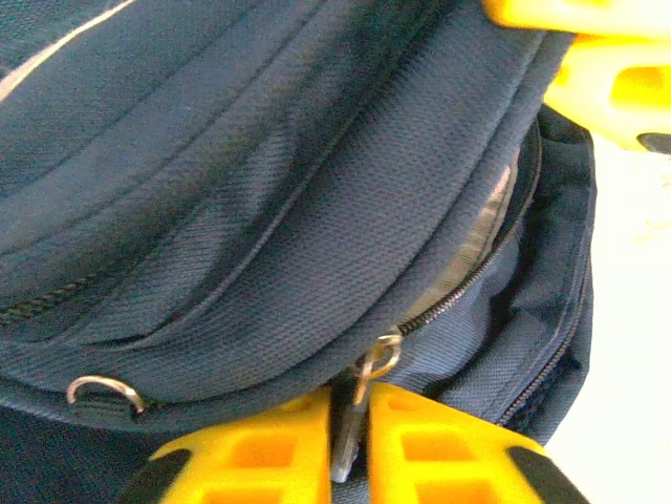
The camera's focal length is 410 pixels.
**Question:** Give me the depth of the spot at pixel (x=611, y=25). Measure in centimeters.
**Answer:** 5.5

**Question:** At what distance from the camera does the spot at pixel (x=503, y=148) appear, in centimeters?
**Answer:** 6.5

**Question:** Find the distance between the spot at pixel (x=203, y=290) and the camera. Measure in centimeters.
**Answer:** 6.9

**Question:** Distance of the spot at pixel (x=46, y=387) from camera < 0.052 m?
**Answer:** No.

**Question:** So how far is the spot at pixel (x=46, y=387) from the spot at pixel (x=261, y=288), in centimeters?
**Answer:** 4.3

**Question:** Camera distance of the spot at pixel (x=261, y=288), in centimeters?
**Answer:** 6.8

